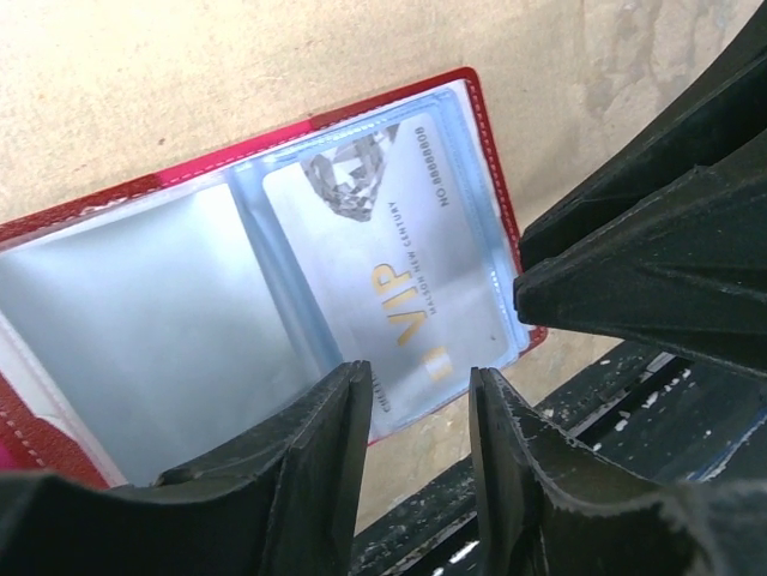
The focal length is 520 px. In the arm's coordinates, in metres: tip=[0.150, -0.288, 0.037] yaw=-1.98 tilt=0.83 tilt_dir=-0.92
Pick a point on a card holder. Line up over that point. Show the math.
Card holder: at (448, 216)
Going straight down, the gripper lands at: (393, 361)
Error right in the image ≈ 0.019 m
Error up in the image ≈ 0.045 m
Image right, in the arm's axes = (cos(yaw), sin(yaw)) = (cos(-1.98), sin(-1.98)) = (-0.398, -0.917)
Image up, in the arm's axes = (-sin(yaw), cos(yaw)) = (0.917, -0.398)
Move = error right × image right + error up × image up = 0.019 × (-0.398, -0.917) + 0.045 × (0.917, -0.398) = (0.034, -0.035) m
Target = tip + move = (0.150, -0.288) + (0.034, -0.035) = (0.184, -0.323) m
Length of the move = √(0.034² + (-0.035)²) = 0.049 m
Lined up already (within 0.02 m)? 0.049 ≥ 0.02, so no
